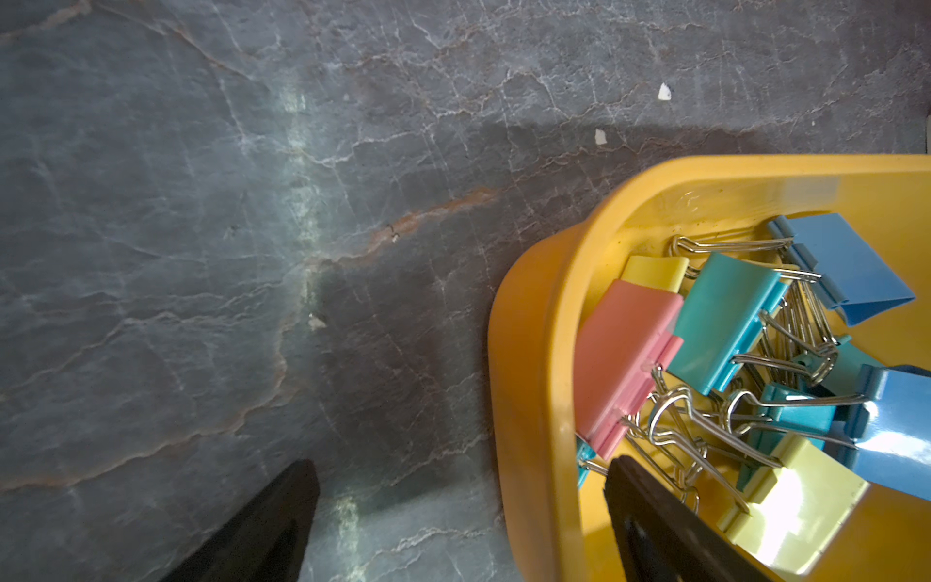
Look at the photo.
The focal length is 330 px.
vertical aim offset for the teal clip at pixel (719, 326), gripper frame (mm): up by 16
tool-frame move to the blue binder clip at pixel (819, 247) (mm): right by 176, then up by 32, then forward by 89
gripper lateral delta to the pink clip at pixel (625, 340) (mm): right by 56
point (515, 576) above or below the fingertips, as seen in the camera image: below
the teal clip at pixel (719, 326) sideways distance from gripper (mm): right by 103
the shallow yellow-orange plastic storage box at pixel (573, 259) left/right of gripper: right
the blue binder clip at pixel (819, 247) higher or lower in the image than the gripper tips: higher
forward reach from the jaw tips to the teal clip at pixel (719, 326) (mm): 48
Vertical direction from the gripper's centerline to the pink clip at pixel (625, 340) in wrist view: up
